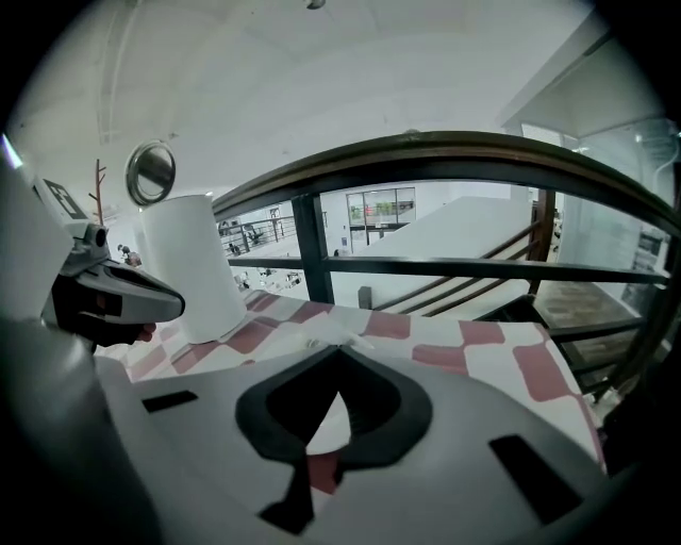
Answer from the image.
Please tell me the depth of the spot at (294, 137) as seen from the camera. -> 366 centimeters
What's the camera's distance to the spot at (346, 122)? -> 325 centimeters
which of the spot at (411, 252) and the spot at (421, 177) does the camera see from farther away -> the spot at (411, 252)
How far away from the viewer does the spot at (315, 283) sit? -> 40 centimeters
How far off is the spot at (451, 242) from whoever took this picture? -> 149 centimeters
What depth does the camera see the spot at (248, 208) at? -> 40 centimeters
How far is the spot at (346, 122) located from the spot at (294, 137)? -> 150 centimeters
